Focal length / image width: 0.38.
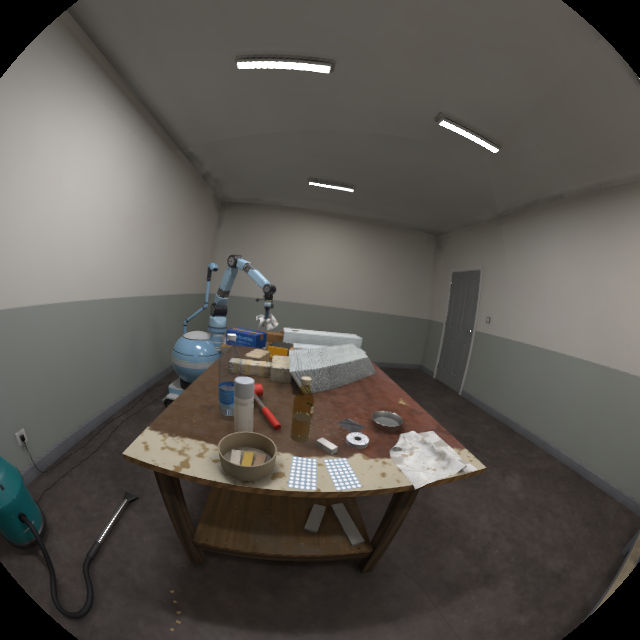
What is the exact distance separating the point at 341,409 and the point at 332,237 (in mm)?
3711

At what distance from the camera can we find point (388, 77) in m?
0.98

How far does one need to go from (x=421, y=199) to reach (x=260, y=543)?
3.84m

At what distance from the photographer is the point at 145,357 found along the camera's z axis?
2.17 m

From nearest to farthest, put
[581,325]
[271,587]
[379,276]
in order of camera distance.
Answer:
[271,587], [581,325], [379,276]

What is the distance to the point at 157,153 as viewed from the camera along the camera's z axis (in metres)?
1.63

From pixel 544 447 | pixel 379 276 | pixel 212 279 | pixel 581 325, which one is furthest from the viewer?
pixel 379 276

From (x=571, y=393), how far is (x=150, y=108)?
4.82 metres

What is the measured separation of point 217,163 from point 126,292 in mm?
1942

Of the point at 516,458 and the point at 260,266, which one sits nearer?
the point at 516,458

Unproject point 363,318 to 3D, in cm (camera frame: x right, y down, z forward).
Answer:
(81.0, -2.8, 444.9)

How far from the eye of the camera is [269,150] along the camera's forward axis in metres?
2.18

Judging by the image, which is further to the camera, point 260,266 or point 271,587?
point 260,266

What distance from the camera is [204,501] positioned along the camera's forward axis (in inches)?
40.44

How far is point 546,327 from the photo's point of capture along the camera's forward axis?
186.9cm

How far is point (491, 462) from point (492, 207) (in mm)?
3088

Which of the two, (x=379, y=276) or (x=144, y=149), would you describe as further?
(x=379, y=276)

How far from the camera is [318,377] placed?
1.20 meters

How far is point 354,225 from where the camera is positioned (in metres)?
4.22

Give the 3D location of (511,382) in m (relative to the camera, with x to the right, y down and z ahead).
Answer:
(2.415, 0.788, 2.306)

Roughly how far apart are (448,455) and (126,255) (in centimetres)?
262.7

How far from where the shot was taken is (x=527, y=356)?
211.4 centimetres

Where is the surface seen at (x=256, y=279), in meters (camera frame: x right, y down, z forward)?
(-0.498, -0.318, 1.834)
